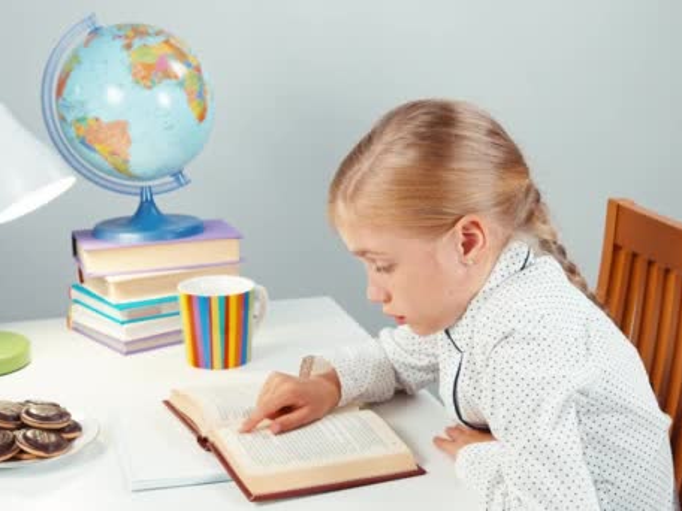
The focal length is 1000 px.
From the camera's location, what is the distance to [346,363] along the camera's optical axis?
45.1 inches

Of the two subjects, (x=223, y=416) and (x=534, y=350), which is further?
(x=223, y=416)

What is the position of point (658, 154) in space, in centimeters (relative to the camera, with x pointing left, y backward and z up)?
(-67, -208, 21)

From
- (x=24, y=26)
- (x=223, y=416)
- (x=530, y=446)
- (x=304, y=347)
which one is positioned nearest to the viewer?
(x=530, y=446)

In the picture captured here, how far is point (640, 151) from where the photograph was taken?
2062 mm

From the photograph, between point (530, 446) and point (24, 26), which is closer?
point (530, 446)

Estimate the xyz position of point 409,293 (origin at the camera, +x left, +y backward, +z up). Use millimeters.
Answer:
(-66, -976, -37)

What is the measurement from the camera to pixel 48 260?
5.67ft

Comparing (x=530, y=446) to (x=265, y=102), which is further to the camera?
(x=265, y=102)

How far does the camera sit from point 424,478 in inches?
38.5

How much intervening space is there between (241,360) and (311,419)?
0.79 ft

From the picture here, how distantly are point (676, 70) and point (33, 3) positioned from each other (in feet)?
4.13

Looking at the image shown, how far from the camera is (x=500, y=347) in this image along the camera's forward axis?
36.2 inches

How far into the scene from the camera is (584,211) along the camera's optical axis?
205cm

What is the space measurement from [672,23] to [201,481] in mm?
1497

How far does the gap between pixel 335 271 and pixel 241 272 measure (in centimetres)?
19

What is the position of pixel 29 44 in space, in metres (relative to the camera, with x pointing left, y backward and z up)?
(0.50, -1.62, 0.34)

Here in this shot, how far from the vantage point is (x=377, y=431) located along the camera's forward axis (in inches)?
40.9

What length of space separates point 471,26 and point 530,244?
0.95 meters

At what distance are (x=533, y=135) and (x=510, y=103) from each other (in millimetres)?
85

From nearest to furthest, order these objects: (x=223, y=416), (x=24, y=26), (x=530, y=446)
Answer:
(x=530, y=446) < (x=223, y=416) < (x=24, y=26)

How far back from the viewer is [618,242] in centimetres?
127

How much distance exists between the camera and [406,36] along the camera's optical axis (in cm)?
183
